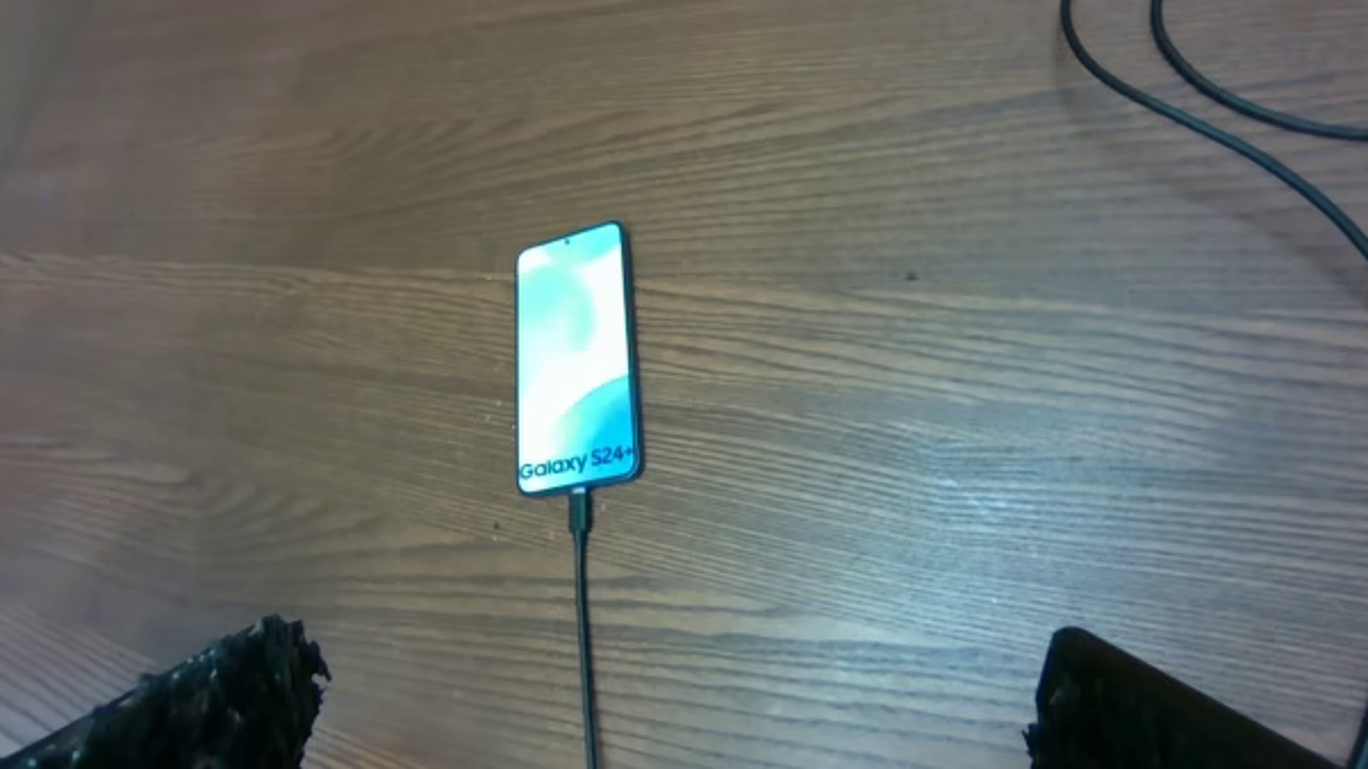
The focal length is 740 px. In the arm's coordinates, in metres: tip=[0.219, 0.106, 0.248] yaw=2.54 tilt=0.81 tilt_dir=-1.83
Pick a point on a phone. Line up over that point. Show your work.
Phone: pixel (579, 399)
Going straight down, the gripper lands at: (884, 649)
Error right in the image ≈ -0.157 m
Error up in the image ≈ 0.131 m
Image right, in the arm's axes = (cos(yaw), sin(yaw)) = (cos(2.54), sin(2.54)) = (-0.824, 0.566)
Image up, in the arm's axes = (-sin(yaw), cos(yaw)) = (-0.566, -0.824)
Move = error right × image right + error up × image up = -0.157 × (-0.824, 0.566) + 0.131 × (-0.566, -0.824) = (0.055, -0.197) m
New position = tip + move = (0.219, 0.106) + (0.055, -0.197) = (0.274, -0.091) m
Distance to move = √(0.055² + (-0.197)²) = 0.205 m
Lined up to begin with (within 0.02 m)? 0.205 ≥ 0.02, so no
